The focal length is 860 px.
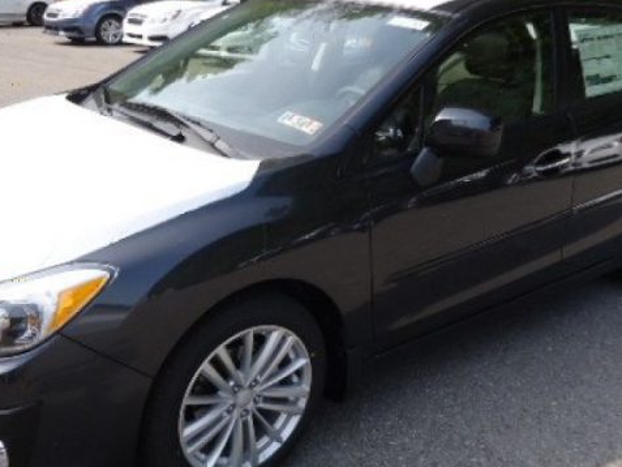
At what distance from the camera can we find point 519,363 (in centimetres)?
392

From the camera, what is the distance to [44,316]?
7.82ft

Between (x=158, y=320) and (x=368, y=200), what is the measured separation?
939mm

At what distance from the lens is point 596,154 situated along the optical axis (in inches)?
158

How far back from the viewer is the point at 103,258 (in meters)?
2.49

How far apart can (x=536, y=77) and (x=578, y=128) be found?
32 cm

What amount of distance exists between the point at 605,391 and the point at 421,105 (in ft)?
4.85

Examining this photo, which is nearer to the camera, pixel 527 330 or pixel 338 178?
pixel 338 178

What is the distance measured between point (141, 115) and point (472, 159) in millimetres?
1354

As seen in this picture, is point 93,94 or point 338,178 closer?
point 338,178

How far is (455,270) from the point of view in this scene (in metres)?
3.47

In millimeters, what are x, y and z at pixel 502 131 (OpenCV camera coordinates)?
(766, -411, 3467)

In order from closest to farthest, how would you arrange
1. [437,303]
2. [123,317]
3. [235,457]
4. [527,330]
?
[123,317]
[235,457]
[437,303]
[527,330]

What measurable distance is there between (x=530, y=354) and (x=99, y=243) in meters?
2.27

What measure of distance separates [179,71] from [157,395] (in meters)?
1.74

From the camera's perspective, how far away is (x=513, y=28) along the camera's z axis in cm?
372

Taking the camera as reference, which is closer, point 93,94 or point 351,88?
point 351,88

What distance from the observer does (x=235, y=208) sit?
2.75 meters

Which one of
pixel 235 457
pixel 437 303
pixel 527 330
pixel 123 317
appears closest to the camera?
pixel 123 317

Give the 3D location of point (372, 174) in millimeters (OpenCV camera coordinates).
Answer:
(221, -215, 3111)

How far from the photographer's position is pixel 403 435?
3311 millimetres

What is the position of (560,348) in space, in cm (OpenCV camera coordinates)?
(116, 54, 408)

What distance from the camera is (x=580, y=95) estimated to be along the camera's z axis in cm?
395
